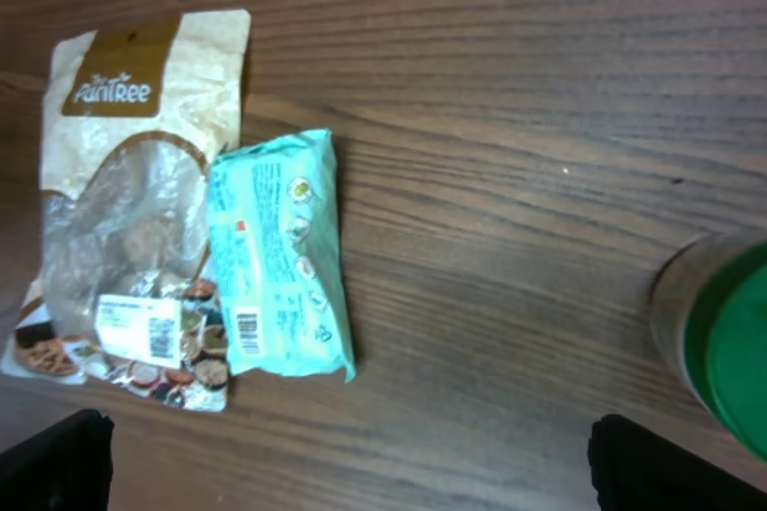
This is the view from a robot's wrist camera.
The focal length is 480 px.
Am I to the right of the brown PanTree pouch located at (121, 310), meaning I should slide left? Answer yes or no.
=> yes
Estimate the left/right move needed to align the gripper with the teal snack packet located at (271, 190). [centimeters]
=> left by 4.5 centimeters
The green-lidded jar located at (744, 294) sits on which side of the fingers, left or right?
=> right
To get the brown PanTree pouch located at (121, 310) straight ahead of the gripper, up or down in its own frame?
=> down
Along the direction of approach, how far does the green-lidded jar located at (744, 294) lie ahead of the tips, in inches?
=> 1.4 inches
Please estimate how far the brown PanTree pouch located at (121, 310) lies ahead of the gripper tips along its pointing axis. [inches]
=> 6.3 inches
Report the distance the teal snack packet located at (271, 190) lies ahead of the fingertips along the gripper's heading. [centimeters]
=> 15.0 centimeters
